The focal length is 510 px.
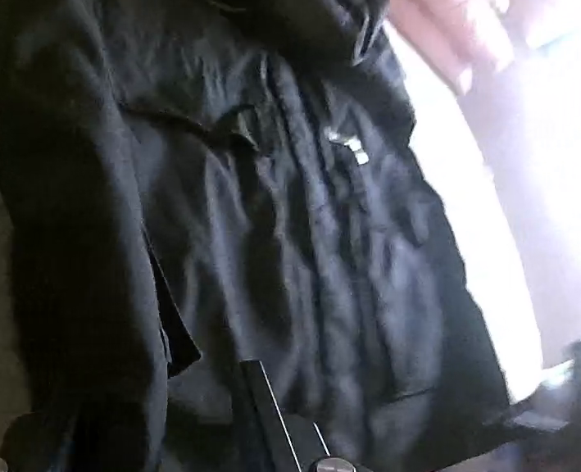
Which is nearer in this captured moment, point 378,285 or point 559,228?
point 378,285

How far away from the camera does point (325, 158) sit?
1.231 feet

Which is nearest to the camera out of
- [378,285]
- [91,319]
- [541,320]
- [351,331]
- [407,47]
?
[91,319]

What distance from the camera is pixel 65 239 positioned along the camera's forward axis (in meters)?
0.116

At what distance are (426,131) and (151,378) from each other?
869 millimetres

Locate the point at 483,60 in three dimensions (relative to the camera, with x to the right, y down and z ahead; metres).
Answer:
(0.591, -0.503, 1.366)

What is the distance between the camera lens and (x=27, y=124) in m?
0.120

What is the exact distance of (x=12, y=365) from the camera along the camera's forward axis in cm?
14.3

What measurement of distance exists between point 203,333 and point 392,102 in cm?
36.6

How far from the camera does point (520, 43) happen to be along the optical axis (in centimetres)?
205.6

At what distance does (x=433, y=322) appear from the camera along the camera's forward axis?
0.404m

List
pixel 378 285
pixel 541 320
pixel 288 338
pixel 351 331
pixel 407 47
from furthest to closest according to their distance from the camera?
1. pixel 541 320
2. pixel 407 47
3. pixel 378 285
4. pixel 351 331
5. pixel 288 338

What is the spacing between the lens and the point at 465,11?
116.5cm

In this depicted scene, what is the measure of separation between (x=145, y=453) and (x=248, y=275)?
0.470 feet

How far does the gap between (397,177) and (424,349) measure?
184 millimetres

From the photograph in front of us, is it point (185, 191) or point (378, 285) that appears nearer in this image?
point (185, 191)

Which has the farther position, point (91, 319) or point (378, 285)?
point (378, 285)

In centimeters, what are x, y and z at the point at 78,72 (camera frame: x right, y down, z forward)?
(-5.6, -4.5, 12.5)

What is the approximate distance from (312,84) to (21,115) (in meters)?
0.310

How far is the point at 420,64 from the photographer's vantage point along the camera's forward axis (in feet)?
4.011

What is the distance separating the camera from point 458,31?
48.18 inches

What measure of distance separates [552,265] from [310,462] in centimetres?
214.6

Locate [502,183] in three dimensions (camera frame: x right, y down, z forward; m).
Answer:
(0.934, -0.222, 2.068)
